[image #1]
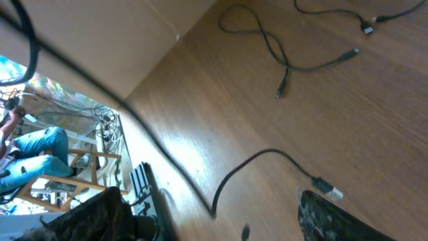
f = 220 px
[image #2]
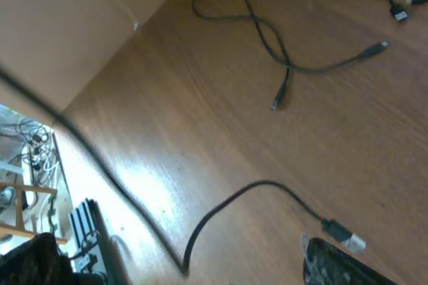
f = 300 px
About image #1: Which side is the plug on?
Right.

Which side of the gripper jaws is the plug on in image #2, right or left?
Right.

